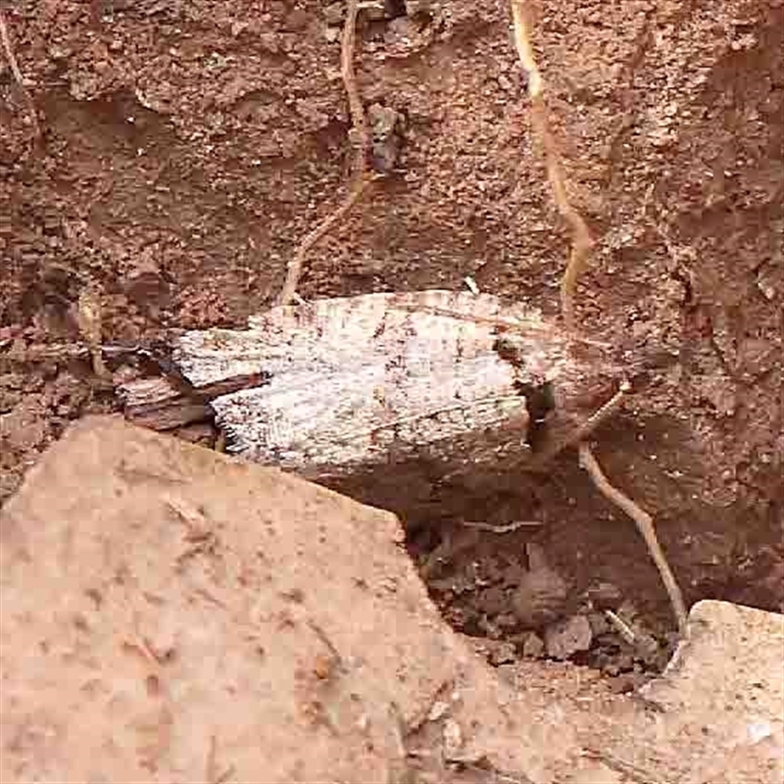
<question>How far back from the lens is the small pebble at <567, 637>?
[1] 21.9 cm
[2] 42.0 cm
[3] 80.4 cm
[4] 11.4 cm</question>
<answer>[1]</answer>
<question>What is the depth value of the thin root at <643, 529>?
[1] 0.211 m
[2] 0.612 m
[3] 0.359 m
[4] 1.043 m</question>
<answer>[1]</answer>
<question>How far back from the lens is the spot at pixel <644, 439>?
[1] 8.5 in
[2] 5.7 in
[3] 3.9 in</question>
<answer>[1]</answer>
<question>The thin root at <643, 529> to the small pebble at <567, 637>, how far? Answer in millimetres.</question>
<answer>15 mm</answer>
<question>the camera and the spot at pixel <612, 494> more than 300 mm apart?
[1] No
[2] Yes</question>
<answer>[1]</answer>
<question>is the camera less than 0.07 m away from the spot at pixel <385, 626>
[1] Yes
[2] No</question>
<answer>[2]</answer>
